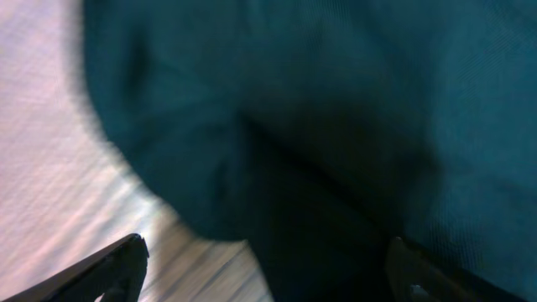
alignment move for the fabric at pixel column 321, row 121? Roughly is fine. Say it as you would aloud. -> Right: twenty-three millimetres and up: thirty-six millimetres
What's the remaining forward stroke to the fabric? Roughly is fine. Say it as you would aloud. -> Thirty-four millimetres
